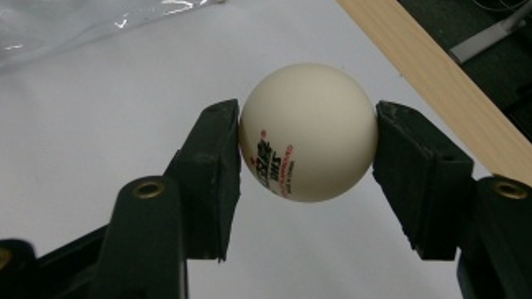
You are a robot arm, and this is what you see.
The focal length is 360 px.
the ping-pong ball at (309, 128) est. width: 35mm
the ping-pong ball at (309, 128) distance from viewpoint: 83mm
